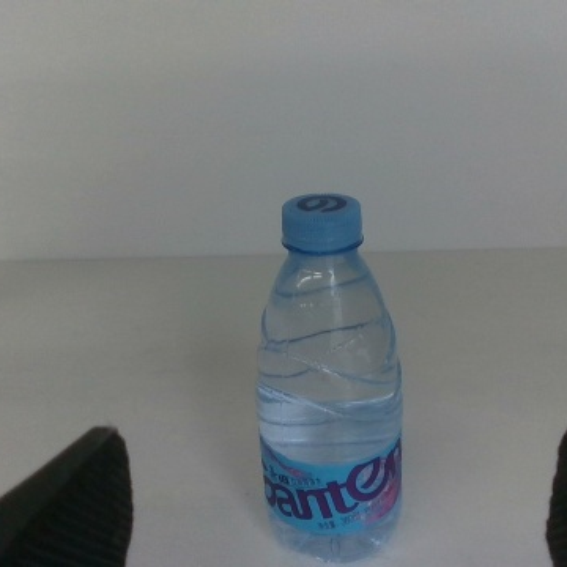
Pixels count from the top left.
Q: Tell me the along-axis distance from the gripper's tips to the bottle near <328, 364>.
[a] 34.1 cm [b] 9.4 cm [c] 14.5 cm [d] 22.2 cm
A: c
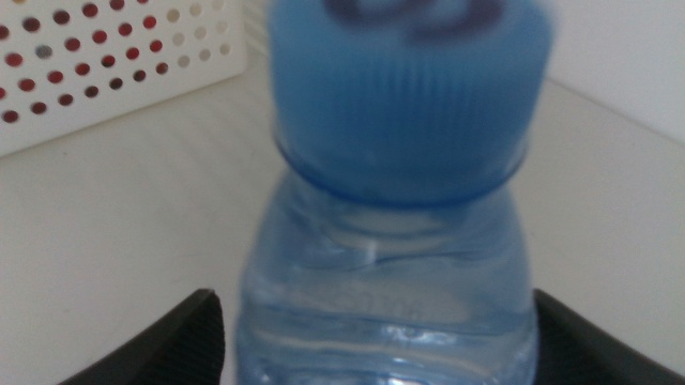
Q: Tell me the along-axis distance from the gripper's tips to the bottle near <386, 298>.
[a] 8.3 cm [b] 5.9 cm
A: a
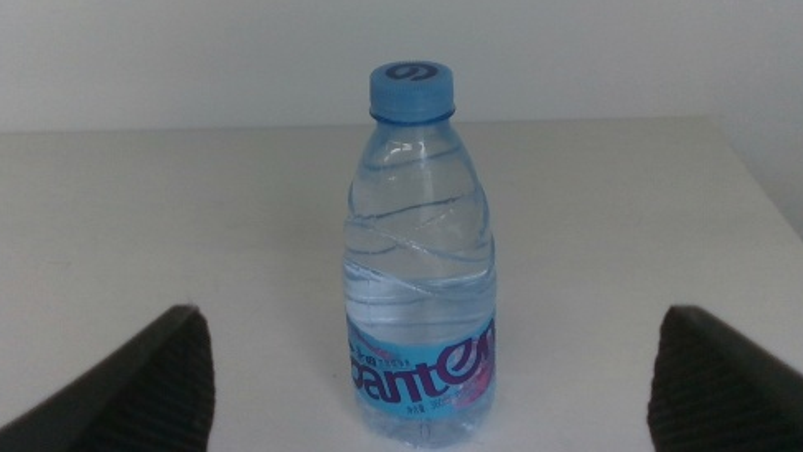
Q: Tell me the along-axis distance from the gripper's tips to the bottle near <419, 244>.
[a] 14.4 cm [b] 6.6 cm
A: a
